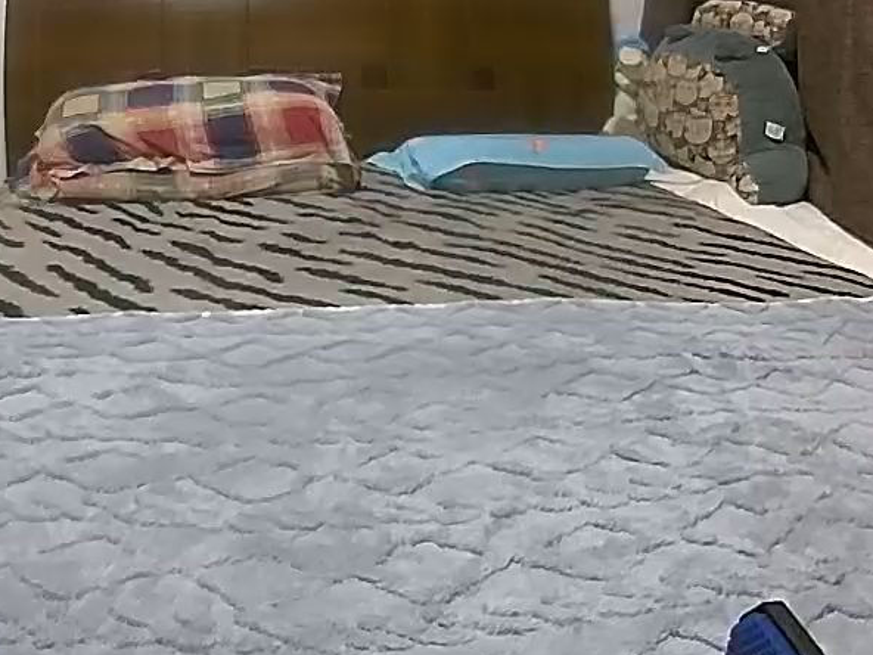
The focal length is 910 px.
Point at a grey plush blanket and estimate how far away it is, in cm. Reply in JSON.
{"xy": [334, 562], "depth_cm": 50.6}
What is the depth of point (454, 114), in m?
2.121
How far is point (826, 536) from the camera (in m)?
0.502
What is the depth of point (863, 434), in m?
0.664
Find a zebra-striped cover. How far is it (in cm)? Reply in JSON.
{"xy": [362, 266], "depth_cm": 121.6}
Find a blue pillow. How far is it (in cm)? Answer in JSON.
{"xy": [509, 158], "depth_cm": 179.0}
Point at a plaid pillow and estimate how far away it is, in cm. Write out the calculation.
Pixel: (201, 134)
Endpoints: (31, 143), (347, 132)
Apparent size = √((347 − 31)² + (143 − 132)²) = 316 px
Actual size ≈ 62.9 cm
Distance = focal length × actual size / apparent size = 910 × 62.9 / 316 = 181.1 cm
